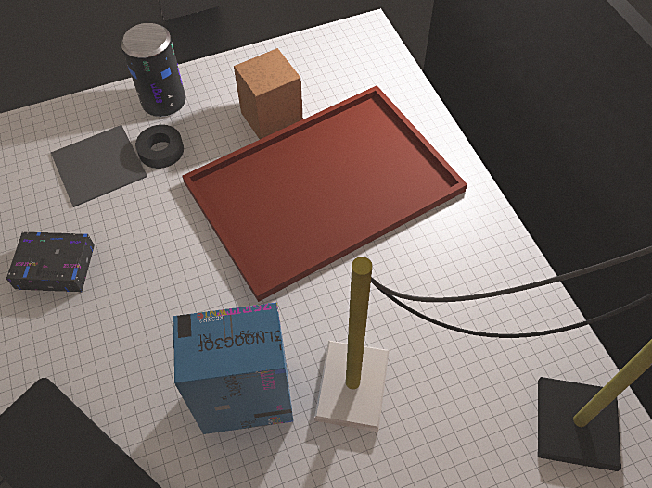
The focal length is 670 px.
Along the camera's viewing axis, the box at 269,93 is 872 millimetres out.
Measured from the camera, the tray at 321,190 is 895 millimetres away.
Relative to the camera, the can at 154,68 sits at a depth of 887 millimetres.
